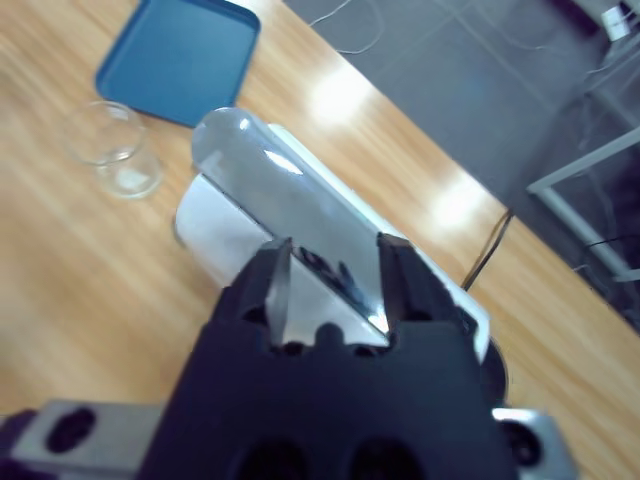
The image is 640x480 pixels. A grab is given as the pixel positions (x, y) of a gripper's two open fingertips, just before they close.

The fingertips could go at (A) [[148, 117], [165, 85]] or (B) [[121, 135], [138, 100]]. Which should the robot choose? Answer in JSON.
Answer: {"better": "B", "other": "misses"}

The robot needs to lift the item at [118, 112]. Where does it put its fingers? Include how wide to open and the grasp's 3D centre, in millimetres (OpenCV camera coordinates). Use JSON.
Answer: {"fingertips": [[108, 120], [131, 103]], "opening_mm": 36, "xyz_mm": [-258, -177, 364]}

